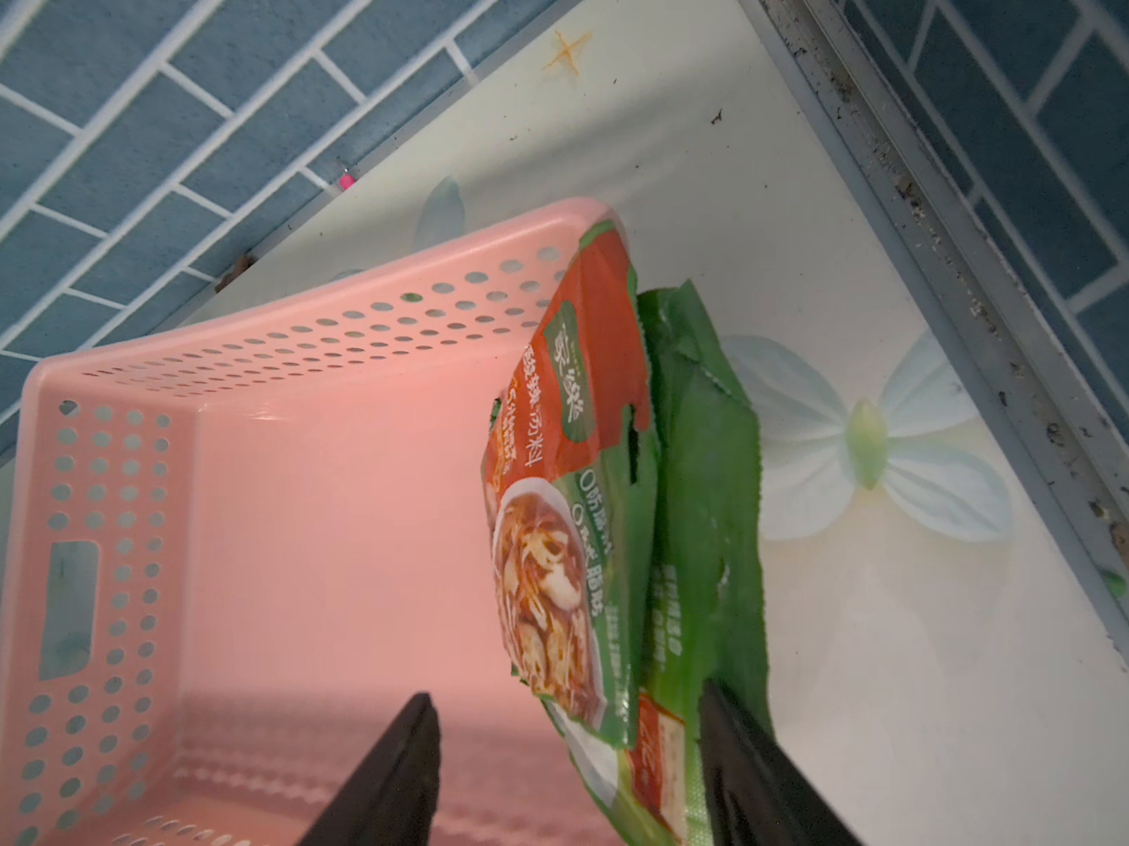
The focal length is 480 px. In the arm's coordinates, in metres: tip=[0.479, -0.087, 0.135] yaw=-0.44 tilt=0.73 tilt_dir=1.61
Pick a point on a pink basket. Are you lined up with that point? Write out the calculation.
Pink basket: at (315, 512)
Spot straight below the gripper: (667, 611)
Error right in the image ≈ -0.206 m
Error up in the image ≈ 0.040 m
Image right, in the arm's axes = (cos(yaw), sin(yaw)) = (cos(-0.44), sin(-0.44)) = (0.905, -0.426)
Image up, in the arm's axes = (-sin(yaw), cos(yaw)) = (0.426, 0.905)
Move = error right * image right + error up * image up = -0.206 * (0.905, -0.426) + 0.040 * (0.426, 0.905) = (-0.169, 0.124) m
Goal = tip + move = (0.479, -0.087) + (-0.169, 0.124) = (0.310, 0.037) m
Length of the move = sqrt((-0.169)^2 + 0.124^2) = 0.210 m
Lined up (within 0.02 m)? 0.210 >= 0.02, so no
